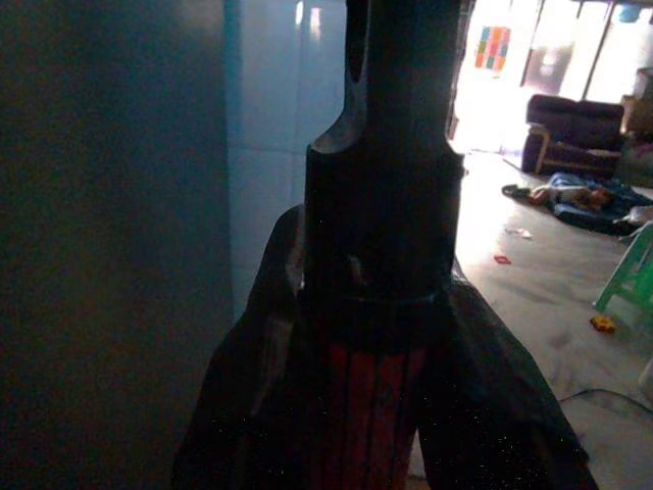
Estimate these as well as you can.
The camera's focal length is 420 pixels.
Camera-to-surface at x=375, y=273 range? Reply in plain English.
6.1 cm.
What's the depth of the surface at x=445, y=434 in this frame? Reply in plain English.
Its depth is about 6.1 cm.
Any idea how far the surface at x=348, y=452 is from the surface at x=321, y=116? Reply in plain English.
62.7 cm or so.
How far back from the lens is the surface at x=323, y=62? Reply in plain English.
62.3 cm or so.
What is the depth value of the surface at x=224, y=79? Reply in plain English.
I'd estimate 64.3 cm.
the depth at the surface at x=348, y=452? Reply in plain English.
Depth: 7.3 cm.
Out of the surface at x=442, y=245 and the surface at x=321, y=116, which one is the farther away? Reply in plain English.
The surface at x=321, y=116 is the farther one.
